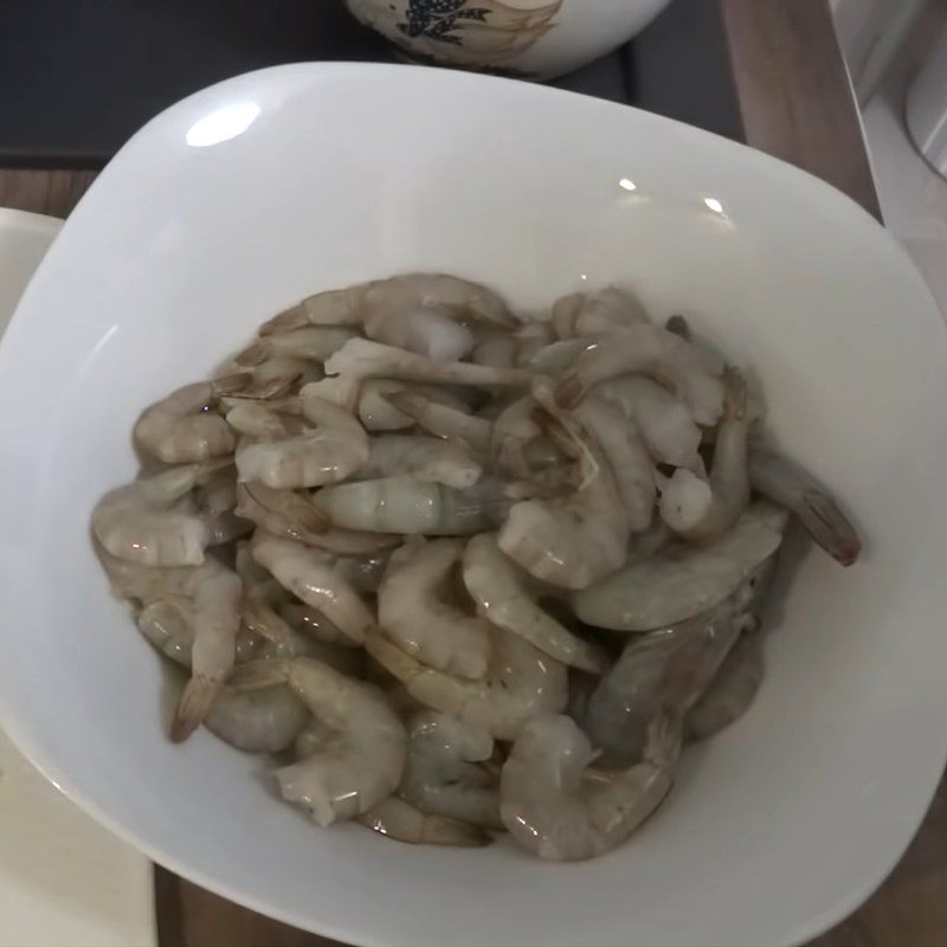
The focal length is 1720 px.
will need to grip the raw shrimp at <405, 311>, how wide is it
[cm]
2.0 cm
the pile of shrimp at <459, 558> broader than 9.7 cm
Yes
Which lies at the greater depth: the raw shrimp at <405, 311> or the shrimp tail at <422, 826>?
The raw shrimp
